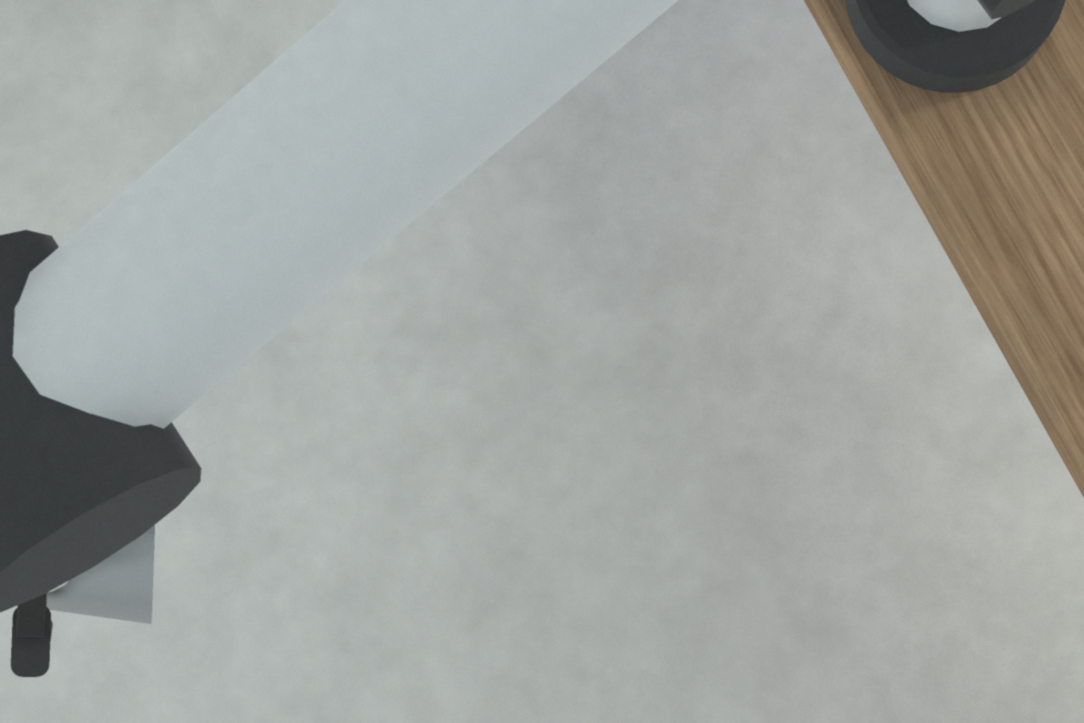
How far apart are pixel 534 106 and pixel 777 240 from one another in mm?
1195

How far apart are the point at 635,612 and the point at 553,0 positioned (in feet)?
3.917

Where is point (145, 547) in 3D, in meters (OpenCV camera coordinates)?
(-0.172, 0.081, 0.869)

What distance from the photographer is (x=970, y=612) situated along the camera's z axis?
1.714 metres

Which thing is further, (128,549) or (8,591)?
(128,549)

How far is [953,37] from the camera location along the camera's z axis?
1017 mm

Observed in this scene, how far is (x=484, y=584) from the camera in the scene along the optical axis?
5.660 feet

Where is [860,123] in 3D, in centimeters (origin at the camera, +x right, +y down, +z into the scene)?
(28.4, -21.3, 178.6)

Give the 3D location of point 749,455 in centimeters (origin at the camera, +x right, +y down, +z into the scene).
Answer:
(18.1, 8.1, 173.9)

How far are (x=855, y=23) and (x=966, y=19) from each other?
65 mm

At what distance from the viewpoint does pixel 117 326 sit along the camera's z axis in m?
0.597

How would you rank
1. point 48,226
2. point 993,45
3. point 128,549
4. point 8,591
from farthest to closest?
point 48,226, point 993,45, point 128,549, point 8,591

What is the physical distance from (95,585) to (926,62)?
0.484 metres

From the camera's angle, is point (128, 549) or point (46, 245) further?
point (128, 549)

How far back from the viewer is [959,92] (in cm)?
104.4

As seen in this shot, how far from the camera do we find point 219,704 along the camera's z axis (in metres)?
1.712

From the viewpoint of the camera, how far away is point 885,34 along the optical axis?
1018 mm

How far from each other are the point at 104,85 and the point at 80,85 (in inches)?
0.84

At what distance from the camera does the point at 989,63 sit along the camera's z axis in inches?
39.93

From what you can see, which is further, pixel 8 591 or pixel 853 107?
pixel 853 107

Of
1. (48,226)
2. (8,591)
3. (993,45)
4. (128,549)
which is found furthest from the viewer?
(48,226)

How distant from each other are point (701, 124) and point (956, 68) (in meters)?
0.779

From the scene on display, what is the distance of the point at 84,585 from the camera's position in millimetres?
874
